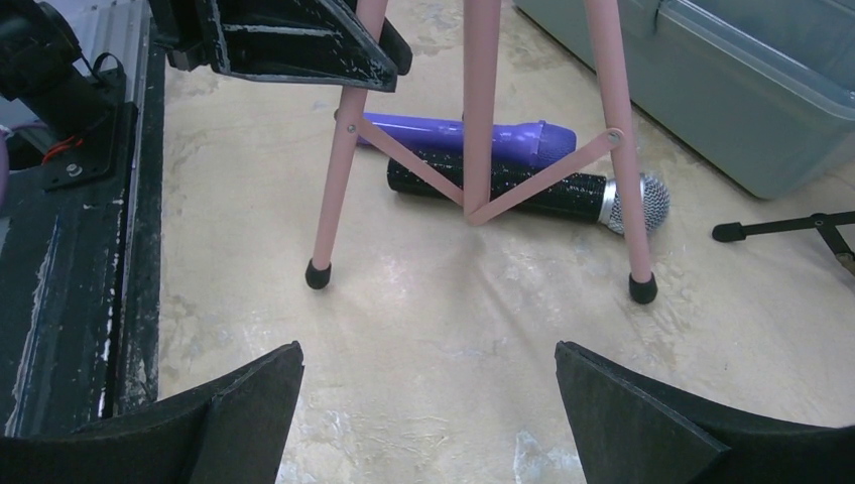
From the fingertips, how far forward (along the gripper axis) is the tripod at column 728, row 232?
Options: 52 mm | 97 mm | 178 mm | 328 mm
178 mm
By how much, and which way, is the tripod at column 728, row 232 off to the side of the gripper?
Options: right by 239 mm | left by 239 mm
right by 239 mm
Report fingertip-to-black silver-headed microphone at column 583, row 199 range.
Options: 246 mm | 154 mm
246 mm
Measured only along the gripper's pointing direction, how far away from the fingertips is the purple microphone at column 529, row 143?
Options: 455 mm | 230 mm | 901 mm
230 mm
